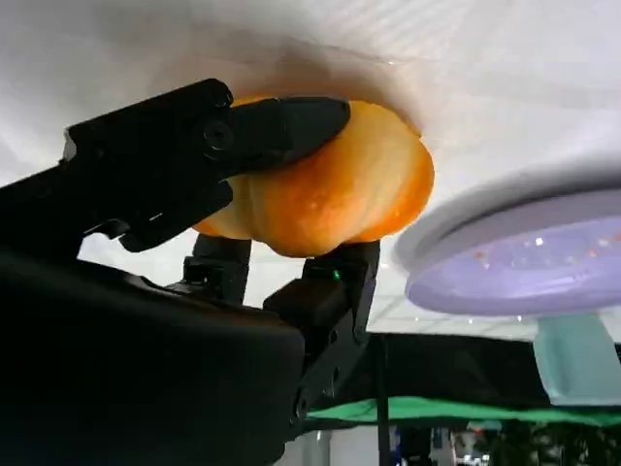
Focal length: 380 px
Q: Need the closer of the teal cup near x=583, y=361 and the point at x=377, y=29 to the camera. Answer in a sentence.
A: Between the teal cup near x=583, y=361 and the point at x=377, y=29, the one more in the foreground is the point at x=377, y=29.
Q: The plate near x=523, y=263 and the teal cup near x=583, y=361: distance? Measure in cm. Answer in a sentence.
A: Measured point to point, the plate near x=523, y=263 and the teal cup near x=583, y=361 are 21.4 cm apart.
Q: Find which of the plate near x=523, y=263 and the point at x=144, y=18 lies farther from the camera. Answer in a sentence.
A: Checking the plate near x=523, y=263 against the point at x=144, y=18, the farther from the camera turns out to be the plate near x=523, y=263.
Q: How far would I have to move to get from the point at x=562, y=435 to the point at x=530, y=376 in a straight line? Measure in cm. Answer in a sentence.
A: Measured in 3D, the distance from the point at x=562, y=435 to the point at x=530, y=376 is 330.3 cm.
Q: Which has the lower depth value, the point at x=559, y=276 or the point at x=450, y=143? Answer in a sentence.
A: For the point at x=559, y=276 versus the point at x=450, y=143, closer to the camera is the point at x=450, y=143.
